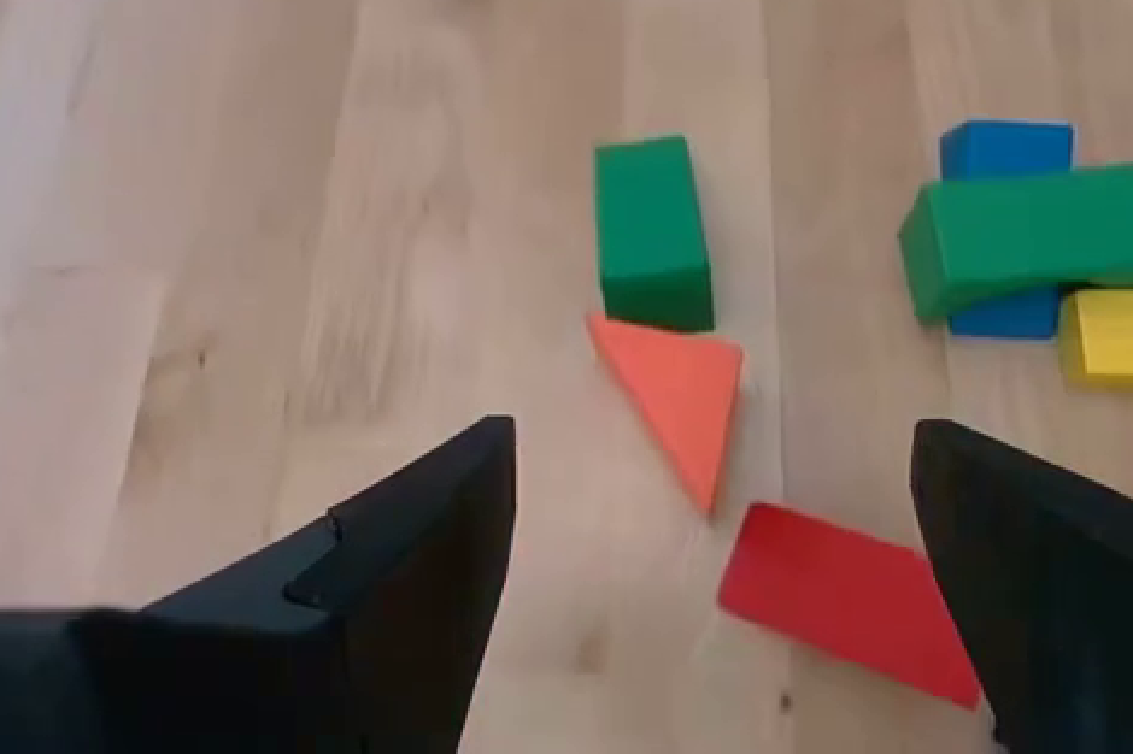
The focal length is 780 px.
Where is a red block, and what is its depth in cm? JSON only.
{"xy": [823, 584], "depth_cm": 19.2}
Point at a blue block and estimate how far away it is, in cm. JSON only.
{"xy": [989, 150], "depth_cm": 21.5}
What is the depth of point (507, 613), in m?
0.204
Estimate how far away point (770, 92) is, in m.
0.251
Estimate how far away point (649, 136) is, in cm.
24.9
